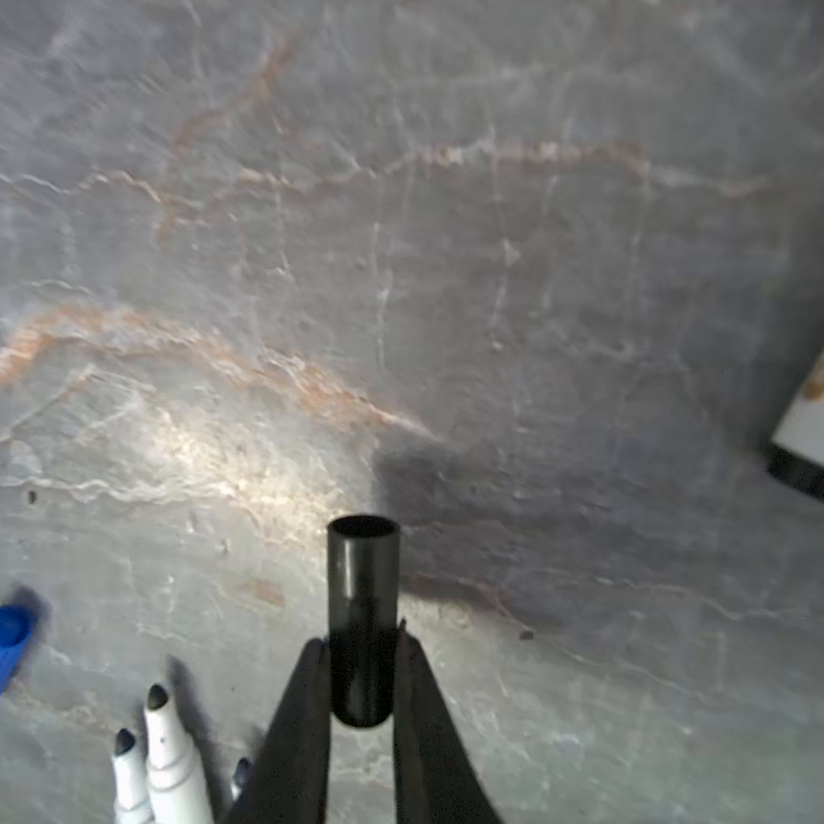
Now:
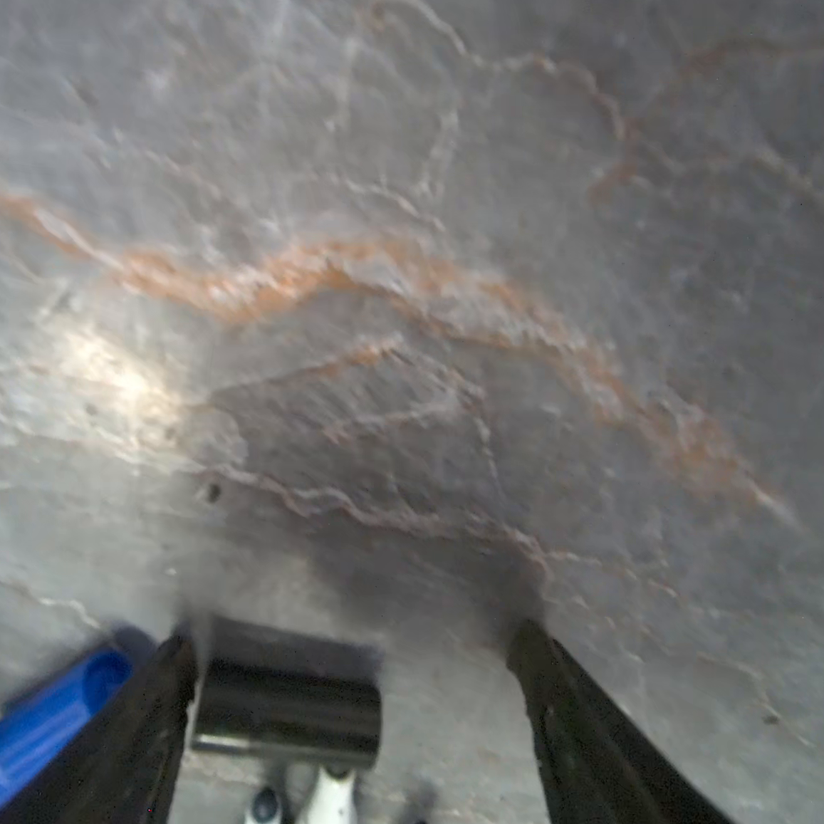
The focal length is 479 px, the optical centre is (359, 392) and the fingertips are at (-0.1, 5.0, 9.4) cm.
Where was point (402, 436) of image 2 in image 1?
[120, 431]
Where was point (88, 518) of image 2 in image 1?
out of view
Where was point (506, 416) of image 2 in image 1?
[175, 400]
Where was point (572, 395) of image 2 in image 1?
[208, 374]
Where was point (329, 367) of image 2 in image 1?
[63, 396]
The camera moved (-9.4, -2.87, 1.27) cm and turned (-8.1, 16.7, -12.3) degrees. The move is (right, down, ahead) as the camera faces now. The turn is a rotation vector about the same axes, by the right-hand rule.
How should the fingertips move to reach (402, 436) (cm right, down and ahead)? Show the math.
Match in image 1: (120, 431)
Lens distortion: small
With the camera's turn undone = (120, 431) rotated by (8.1, -16.7, 12.3) degrees = (-89, 283)
Parallax in x = -89 - 402 = -491 px
Pixels from centre = -89 - 359 = -448 px
Depth = (focal length * move right - pixels from centre * move ahead) / parallax = (479 * (-9.4) - (-448) * 1.27) / (-491) = (-4502.6 - (-568.96)) / (-491) = -3933.64 / (-491) = 8.0 cm
Right of the camera = (x - centre x) * depth / focal length = (402 - 359) * 8.0 / 479 = 0.7 cm
Down from the camera = (y - centre y) * depth / focal length = (436 - 392) * 8.0 / 479 = 0.7 cm
Offset = (right, down, depth) - fingertips = (0.7, 0.7, 8.0) - (-0.1, 5.0, 9.4) = (0.8, -4.3, -1.4) cm
Would closing now pinch that exact spot? no
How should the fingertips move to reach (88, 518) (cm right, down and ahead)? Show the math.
Match in image 1: out of view, so can't triangulate
Depth: about 8.5 cm
Right of the camera = (x - centre x) * depth / focal length = (88 - 359) * 8.5 / 479 = -4.8 cm
Down from the camera = (y - centre y) * depth / focal length = (518 - 392) * 8.5 / 479 = 2.2 cm
Offset = (right, down, depth) - fingertips = (-4.8, 2.2, 8.5) - (-0.1, 5.0, 9.4) = (-4.7, -2.8, -0.9) cm
Would closing now pinch that exact spot? no
